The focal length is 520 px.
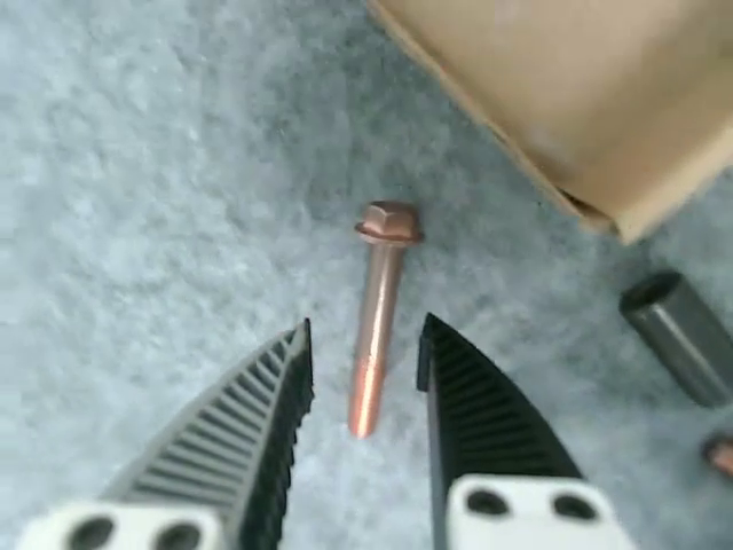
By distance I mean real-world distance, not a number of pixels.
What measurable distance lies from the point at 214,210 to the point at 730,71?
0.496 feet

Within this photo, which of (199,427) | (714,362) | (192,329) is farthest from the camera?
(192,329)

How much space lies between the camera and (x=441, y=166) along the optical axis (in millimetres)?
154

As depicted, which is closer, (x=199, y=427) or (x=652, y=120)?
(x=199, y=427)

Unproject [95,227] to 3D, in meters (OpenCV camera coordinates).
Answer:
(-0.096, -0.019, 0.184)

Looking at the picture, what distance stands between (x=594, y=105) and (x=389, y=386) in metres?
0.104

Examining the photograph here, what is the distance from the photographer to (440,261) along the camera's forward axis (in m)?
0.159

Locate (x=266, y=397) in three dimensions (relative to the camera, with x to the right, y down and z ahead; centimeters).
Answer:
(-2.0, 2.3, 10.4)

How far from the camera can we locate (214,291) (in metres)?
0.177

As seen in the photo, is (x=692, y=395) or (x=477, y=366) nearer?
(x=477, y=366)

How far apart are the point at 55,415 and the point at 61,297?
0.046 m

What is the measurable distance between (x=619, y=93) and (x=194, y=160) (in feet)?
0.427

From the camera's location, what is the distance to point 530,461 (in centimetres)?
8.7

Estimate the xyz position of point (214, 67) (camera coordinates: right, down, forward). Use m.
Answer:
(-0.047, -0.066, 0.161)

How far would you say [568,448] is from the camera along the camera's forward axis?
0.164m

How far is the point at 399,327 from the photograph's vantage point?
0.165m

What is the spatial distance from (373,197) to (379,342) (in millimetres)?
46

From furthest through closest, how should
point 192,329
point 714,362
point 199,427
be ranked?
point 192,329
point 714,362
point 199,427

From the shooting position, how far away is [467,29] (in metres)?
0.147

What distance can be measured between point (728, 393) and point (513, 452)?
0.297ft

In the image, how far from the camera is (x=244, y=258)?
0.172 meters

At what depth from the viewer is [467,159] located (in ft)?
0.500

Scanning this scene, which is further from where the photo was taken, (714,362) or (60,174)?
(60,174)
